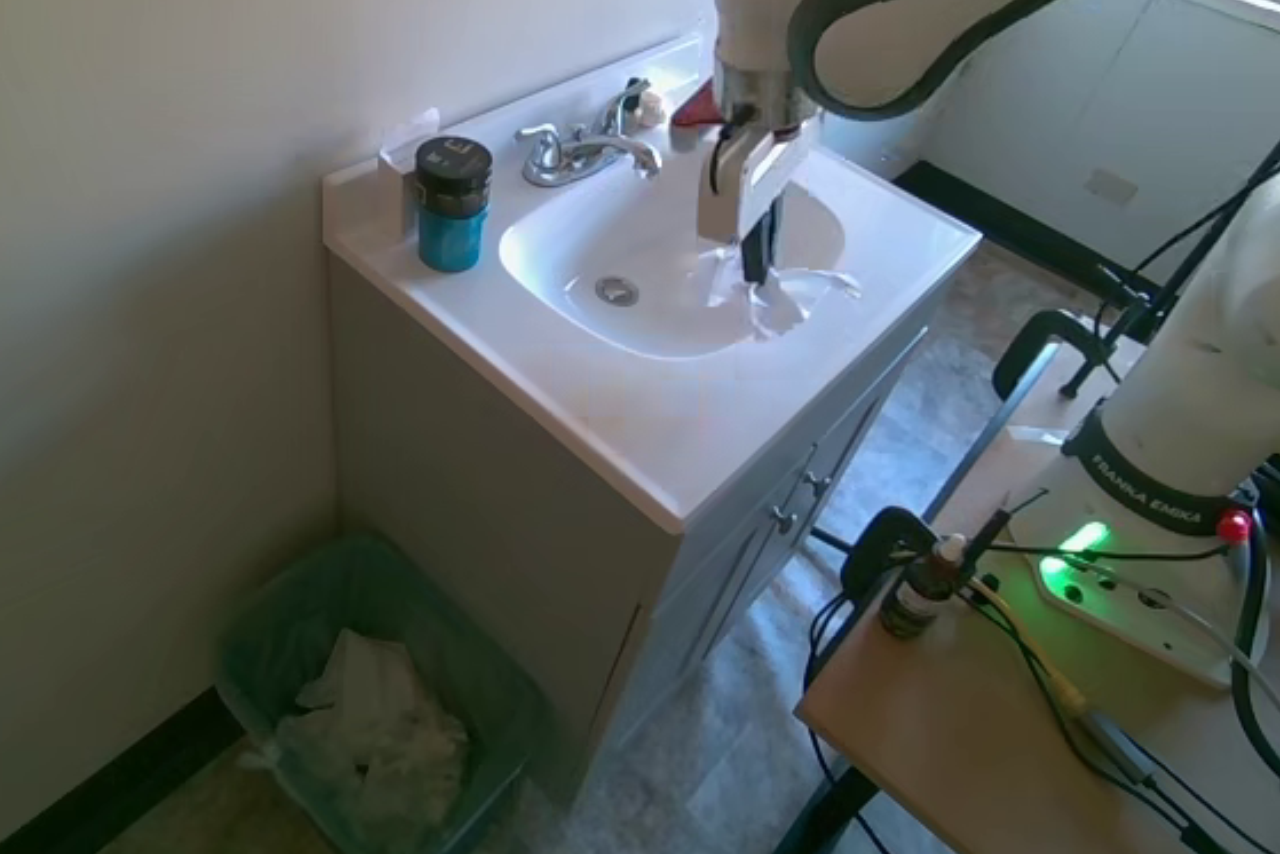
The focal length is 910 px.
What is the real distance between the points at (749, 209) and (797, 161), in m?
0.101
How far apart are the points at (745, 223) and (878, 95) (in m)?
0.177
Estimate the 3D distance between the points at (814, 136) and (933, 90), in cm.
24.5
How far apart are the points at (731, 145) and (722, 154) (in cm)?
1.6
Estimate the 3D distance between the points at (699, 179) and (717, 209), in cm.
2.7
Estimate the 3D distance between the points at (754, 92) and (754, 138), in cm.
3.5
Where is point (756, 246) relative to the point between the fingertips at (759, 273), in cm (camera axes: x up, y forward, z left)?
2.3, -3.8, 1.1
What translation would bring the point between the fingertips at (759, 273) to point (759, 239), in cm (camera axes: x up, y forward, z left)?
2.9, -4.6, 1.0
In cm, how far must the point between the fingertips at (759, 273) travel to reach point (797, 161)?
11.2
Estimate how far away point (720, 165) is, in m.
0.686
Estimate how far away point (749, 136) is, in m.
0.708
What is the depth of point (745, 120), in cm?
69.9
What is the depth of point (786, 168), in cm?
77.2
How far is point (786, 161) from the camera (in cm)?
76.8
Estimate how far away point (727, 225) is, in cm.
70.6
